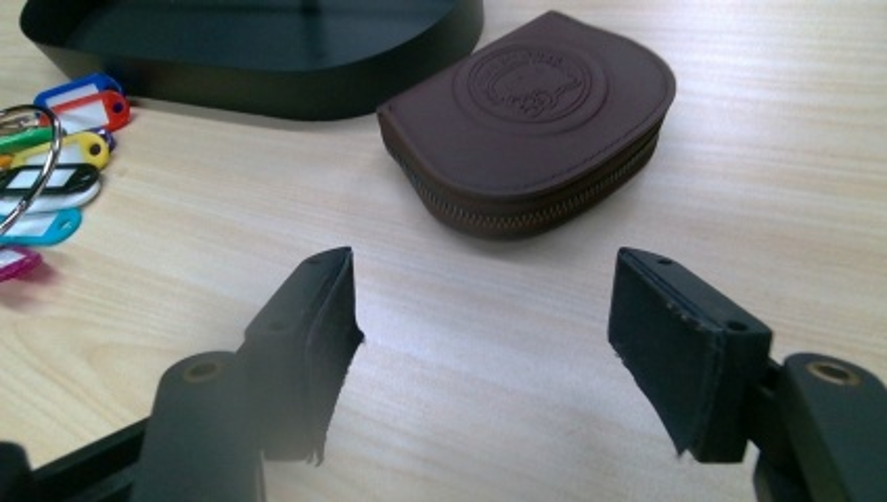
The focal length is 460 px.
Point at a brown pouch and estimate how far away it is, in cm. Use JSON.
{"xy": [521, 132], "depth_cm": 16.2}
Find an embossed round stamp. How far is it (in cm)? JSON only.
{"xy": [530, 88], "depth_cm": 17.5}
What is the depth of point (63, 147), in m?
0.226
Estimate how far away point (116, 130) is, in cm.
24.6
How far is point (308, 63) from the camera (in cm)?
25.2
